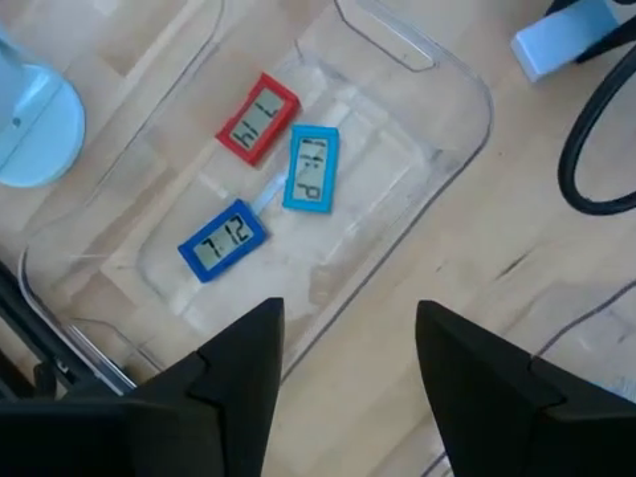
How far laterally do the gripper fingers have to travel to be aligned with the small display at (259, 123)? [meters]
Answer: 0.049 to the left
How far should the fingers shift up or down, in the wrist frame, to be in line with the small display at (259, 123)? [meters]
Answer: 0.029 up
How far ahead of the fingertips is the small display at (259, 123), measured along the gripper's pointing direction? [meters]
Answer: 0.241
